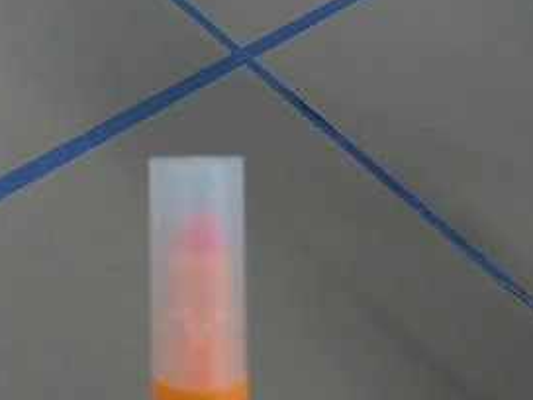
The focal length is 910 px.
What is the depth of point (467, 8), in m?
0.754
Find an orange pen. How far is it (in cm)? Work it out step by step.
Location: (196, 191)
Edges: (153, 358), (243, 357)
Size in the image = sqrt((243 - 153)**2 + (358 - 357)**2) = 90 px
Actual size ~ 1.4 cm
Distance = focal length * actual size / size in the image = 910 * 1.4 / 90 = 14.2 cm
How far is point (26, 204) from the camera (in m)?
0.418
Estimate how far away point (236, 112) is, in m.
0.530
